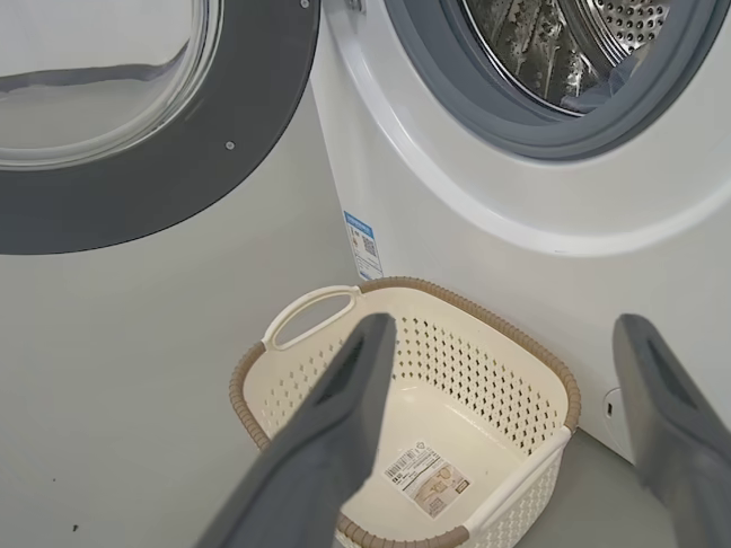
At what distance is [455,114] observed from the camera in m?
0.47

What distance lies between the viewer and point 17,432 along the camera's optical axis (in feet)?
2.28

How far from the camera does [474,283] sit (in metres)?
0.55

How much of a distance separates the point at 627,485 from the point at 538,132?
32.8cm

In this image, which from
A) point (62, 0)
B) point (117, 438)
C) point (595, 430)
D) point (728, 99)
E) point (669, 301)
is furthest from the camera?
point (117, 438)

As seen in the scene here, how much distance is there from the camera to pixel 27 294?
0.93m

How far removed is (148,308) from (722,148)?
2.485 ft

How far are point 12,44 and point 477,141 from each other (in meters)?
0.34

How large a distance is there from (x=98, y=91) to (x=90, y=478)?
0.38m

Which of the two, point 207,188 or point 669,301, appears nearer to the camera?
point 669,301

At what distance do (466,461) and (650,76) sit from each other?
388 mm

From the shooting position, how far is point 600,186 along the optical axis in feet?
1.23

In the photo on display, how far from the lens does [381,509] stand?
0.52m

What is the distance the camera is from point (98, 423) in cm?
68.3

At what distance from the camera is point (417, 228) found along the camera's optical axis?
58.5cm

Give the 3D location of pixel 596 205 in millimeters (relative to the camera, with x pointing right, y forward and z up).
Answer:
(169, 386, 50)

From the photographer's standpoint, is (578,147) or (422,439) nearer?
(578,147)

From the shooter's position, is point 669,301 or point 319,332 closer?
point 669,301

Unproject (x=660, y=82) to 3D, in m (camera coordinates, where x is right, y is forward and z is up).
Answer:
(0.171, 0.294, 0.113)

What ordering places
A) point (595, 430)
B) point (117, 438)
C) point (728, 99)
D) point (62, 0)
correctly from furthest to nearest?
point (117, 438)
point (595, 430)
point (62, 0)
point (728, 99)

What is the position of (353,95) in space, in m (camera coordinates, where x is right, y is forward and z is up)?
(-0.012, 0.557, 0.179)

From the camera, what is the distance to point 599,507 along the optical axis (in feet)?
1.54

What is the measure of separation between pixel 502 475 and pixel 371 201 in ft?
1.06
